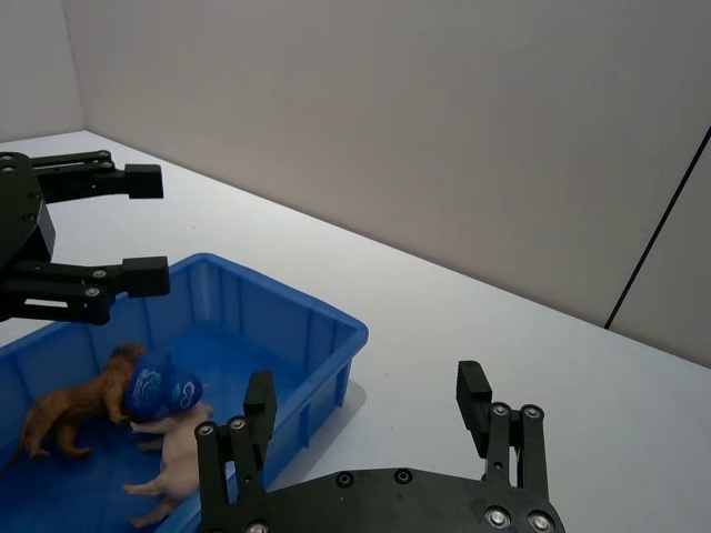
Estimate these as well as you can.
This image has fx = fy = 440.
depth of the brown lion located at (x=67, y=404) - 28.7 centimetres
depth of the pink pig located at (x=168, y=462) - 26.2 centimetres
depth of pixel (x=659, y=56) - 38.4 centimetres
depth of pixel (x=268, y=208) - 65.2 centimetres
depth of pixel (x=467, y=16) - 44.6 centimetres
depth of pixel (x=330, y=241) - 59.1 centimetres
